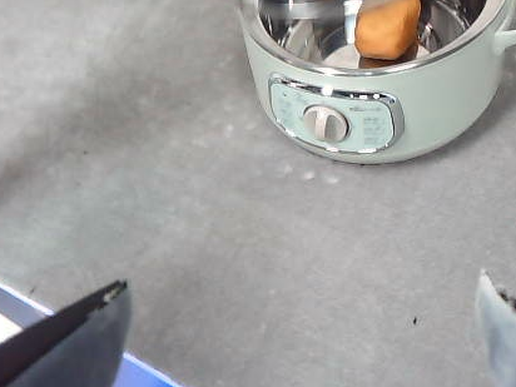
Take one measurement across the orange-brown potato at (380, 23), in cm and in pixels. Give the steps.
Real size ≈ 6.0 cm
Endpoints: (355, 21), (418, 26)
Size in the image = √((418 - 355)² + (26 - 21)²) = 63 px
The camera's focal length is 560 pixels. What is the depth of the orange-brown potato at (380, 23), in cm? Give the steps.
Distance from the camera = focal length · real size / size in the image = 560 · 6.0 / 63 = 53.3 cm
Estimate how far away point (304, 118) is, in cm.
47.6
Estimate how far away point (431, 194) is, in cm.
51.7
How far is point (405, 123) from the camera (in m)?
0.468
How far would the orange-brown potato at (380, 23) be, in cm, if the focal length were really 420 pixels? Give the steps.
Distance from the camera = focal length · real size / size in the image = 420 · 6.0 / 63 = 40.0 cm
